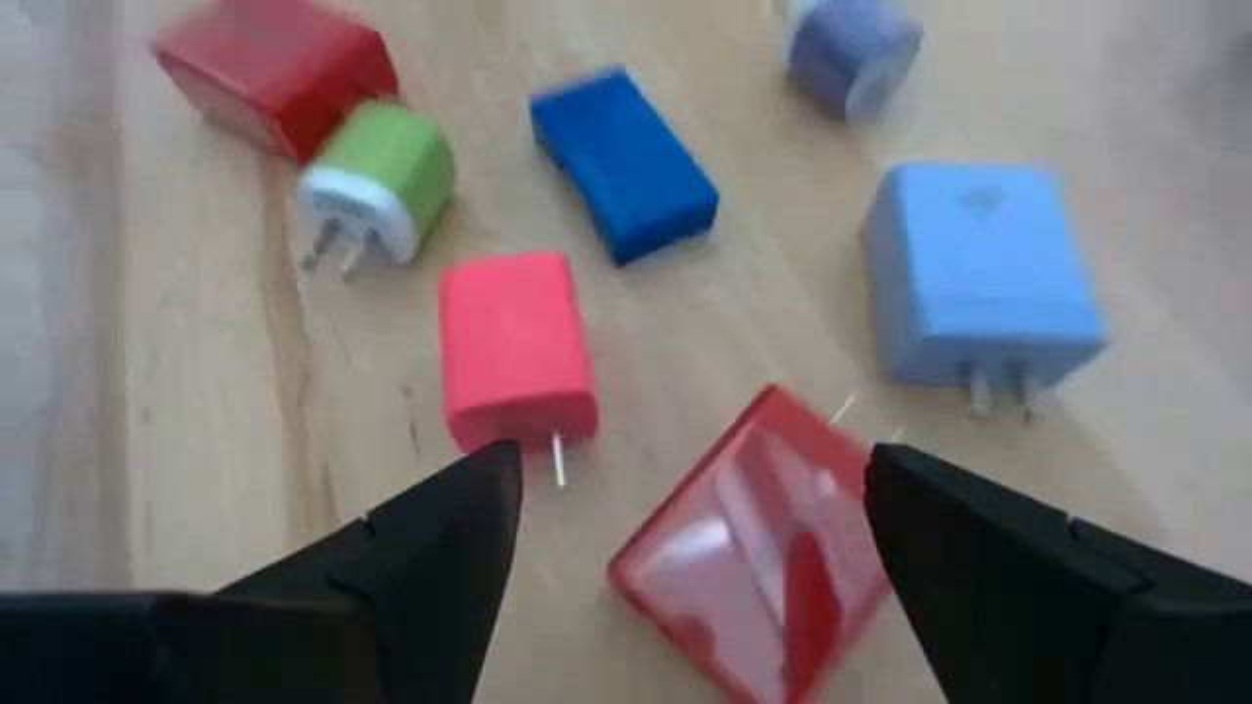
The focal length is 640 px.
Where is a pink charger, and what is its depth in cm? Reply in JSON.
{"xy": [513, 352], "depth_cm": 13.6}
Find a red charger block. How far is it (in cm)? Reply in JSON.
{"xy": [754, 544], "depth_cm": 12.3}
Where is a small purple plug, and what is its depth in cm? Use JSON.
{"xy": [851, 47], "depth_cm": 19.4}
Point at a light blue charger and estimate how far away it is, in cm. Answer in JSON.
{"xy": [973, 272], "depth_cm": 15.3}
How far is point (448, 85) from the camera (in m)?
0.222
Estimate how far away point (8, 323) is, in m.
0.177
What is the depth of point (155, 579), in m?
0.145
